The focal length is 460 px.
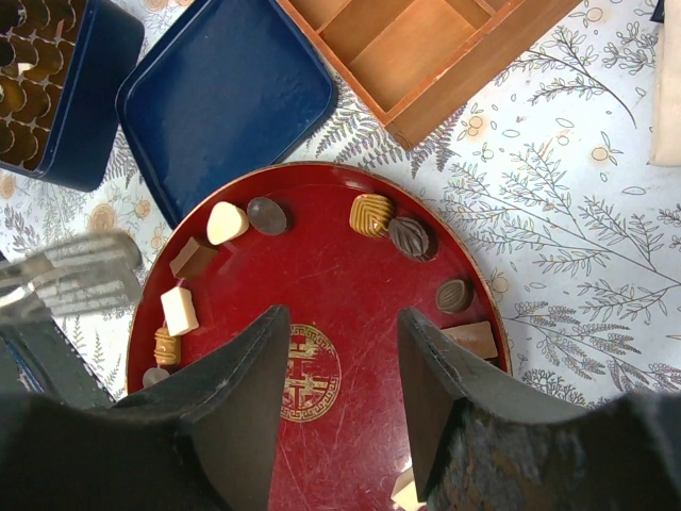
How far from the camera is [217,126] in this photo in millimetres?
404

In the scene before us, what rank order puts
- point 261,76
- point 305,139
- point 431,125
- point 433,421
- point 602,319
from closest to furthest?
point 433,421
point 602,319
point 431,125
point 305,139
point 261,76

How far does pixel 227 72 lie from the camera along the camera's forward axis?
1.337ft

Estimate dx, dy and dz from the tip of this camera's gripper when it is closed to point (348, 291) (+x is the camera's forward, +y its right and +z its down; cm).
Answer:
(17.7, 0.5, 0.5)

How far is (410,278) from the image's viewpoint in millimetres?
308

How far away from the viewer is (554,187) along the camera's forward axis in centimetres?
27.9

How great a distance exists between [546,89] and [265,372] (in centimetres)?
26.9

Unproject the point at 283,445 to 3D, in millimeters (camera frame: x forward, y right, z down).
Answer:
(333, -41, 138)

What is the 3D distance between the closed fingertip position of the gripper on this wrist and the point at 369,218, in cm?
16.4

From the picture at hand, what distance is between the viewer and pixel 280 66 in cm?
38.2

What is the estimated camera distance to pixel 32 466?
1.32 inches

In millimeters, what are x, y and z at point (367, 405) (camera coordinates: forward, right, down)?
(310, 18, 101)

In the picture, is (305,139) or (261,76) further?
(261,76)

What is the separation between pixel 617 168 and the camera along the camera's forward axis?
0.265m

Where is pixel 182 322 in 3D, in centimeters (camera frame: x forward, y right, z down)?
(36.8, -12.6, 5.3)

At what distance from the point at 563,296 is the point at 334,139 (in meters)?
0.194

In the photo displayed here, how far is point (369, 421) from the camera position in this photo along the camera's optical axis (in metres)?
0.307

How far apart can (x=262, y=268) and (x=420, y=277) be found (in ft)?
0.417

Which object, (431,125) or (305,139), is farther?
(305,139)

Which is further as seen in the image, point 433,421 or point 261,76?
point 261,76

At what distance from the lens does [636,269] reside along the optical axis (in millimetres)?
255

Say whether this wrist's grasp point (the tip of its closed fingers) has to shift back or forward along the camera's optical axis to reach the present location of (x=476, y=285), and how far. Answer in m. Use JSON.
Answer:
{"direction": "forward", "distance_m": 0.131}

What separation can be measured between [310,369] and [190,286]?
0.131 meters

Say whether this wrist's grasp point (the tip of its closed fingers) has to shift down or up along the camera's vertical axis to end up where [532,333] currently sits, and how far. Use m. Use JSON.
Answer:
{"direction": "down", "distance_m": 0.027}

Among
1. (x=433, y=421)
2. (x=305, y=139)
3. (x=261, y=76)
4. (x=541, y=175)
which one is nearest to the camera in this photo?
(x=433, y=421)

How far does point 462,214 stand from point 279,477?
22.7 centimetres

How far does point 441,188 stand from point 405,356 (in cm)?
20.5
